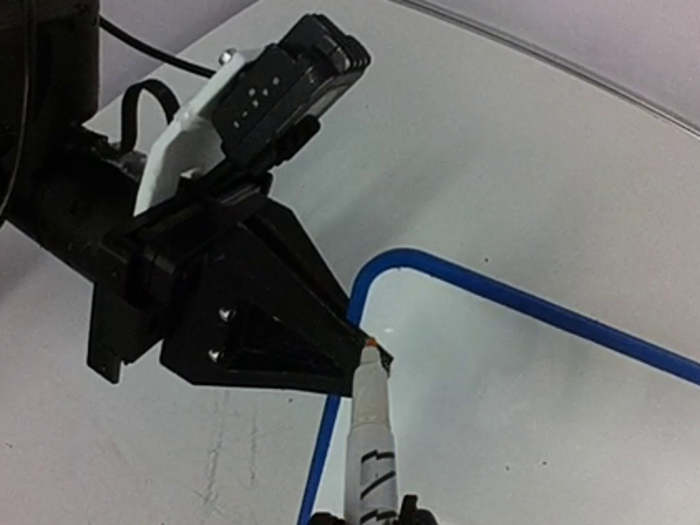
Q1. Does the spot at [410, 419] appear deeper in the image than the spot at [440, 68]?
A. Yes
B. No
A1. B. No

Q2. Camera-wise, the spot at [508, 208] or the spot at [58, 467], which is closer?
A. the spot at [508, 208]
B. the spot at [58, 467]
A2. B. the spot at [58, 467]

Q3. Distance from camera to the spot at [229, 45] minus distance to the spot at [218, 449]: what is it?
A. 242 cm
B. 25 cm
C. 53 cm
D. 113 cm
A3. B. 25 cm

